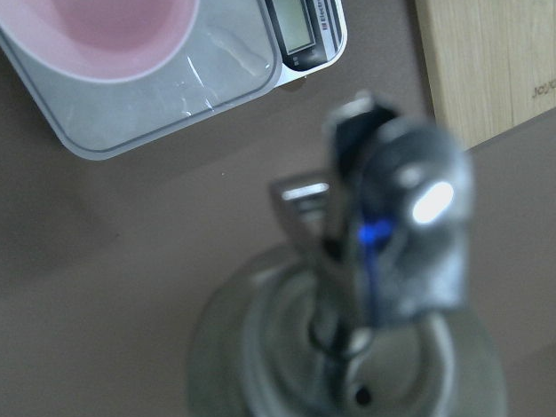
the point at (3, 365) → the point at (132, 136) length (centimetres): 24.7
line length the point at (131, 167) to the point at (280, 169) (centimetres): 11.6
the point at (131, 167) vs the point at (132, 136) nearer: point at (132, 136)
closer one (the point at (148, 382), the point at (3, 365)): point at (3, 365)
distance from camera to the point at (48, 74) (centimetres): 23.2
